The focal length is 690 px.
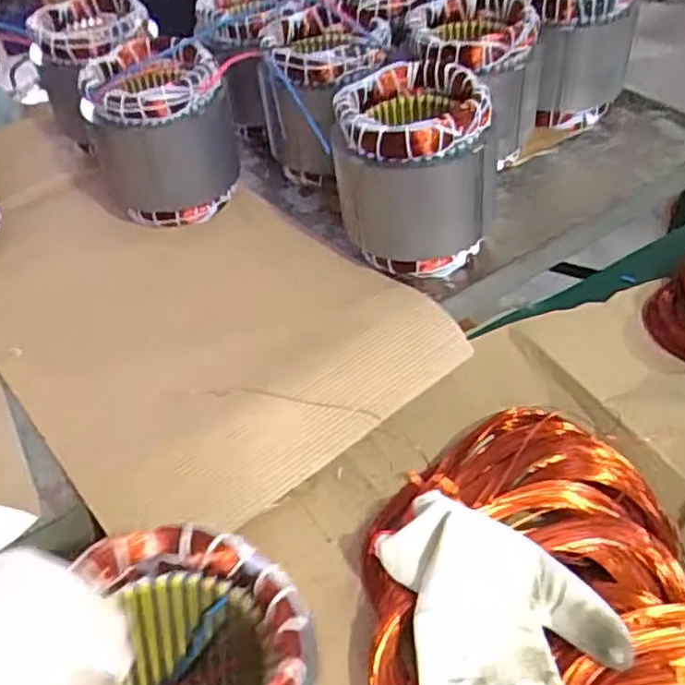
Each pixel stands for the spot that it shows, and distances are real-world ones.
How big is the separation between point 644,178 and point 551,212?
0.13 m

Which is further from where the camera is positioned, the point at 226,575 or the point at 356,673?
the point at 356,673

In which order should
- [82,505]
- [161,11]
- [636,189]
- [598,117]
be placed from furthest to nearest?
[161,11]
[598,117]
[636,189]
[82,505]

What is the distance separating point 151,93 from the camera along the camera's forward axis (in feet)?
2.37

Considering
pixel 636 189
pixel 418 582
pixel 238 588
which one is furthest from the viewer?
pixel 636 189

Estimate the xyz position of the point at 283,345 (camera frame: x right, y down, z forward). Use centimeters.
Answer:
(-5.5, 0.3, 64.8)

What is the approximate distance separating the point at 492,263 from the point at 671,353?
0.652ft

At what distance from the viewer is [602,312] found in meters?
0.74

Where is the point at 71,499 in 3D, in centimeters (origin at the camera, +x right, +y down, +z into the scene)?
(-22.1, 12.8, 55.6)

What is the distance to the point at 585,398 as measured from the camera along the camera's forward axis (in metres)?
0.62

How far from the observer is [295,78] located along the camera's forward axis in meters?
0.78

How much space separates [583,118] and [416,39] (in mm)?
272

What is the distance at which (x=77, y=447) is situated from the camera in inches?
23.01

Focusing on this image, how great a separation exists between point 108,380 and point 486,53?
1.727 ft

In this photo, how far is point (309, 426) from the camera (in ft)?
1.91

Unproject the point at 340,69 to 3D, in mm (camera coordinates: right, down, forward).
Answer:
(-3, -299, 764)

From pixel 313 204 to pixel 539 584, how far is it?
55.3cm

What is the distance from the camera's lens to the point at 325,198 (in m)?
0.84

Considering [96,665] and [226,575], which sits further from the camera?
[226,575]

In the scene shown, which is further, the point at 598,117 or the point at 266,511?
the point at 598,117

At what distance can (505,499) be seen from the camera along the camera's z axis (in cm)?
52.2

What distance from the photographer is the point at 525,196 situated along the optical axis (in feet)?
2.72

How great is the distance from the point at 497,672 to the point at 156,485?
0.970ft
